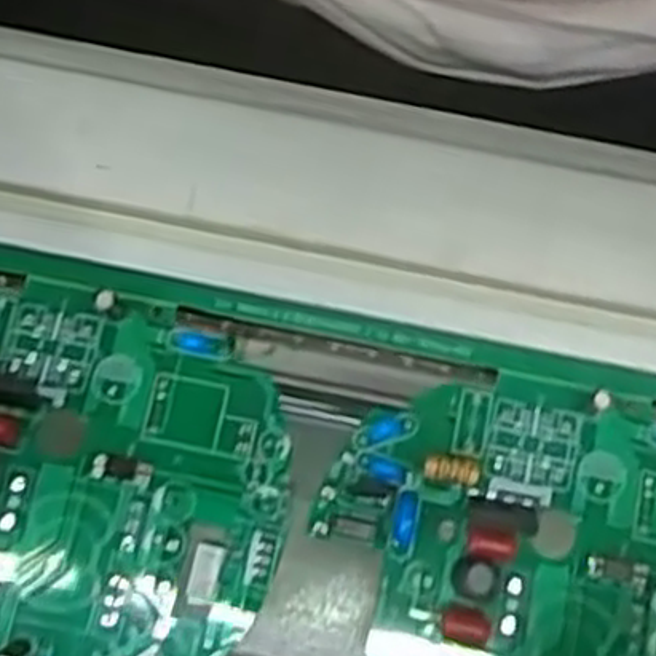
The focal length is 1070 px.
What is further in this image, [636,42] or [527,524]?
[636,42]

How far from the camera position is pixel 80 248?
239 mm

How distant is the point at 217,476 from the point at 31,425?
4.1cm

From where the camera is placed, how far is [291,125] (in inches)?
9.10

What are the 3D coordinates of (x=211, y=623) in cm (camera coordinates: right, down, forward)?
(-2.3, 6.0, 22.4)

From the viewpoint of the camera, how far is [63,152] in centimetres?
23.4

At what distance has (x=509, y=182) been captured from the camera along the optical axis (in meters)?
0.225

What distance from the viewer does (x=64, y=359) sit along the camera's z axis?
23.6 centimetres

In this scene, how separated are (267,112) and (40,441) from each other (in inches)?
3.36

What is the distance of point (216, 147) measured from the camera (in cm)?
23.2

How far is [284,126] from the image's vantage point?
0.231m

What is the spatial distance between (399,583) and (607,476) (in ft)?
0.162

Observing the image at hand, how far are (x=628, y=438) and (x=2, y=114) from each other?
0.504 feet

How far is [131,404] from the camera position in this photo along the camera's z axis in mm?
234

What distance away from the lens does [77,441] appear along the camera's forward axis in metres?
0.233

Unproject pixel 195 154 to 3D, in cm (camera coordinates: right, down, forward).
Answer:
(-2.9, -3.8, 23.2)

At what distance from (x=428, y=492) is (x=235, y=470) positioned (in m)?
0.041

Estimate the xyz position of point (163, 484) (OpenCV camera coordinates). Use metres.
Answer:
(-0.034, 0.033, 0.230)

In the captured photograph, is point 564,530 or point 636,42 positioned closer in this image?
point 564,530

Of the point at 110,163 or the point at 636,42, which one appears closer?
the point at 110,163
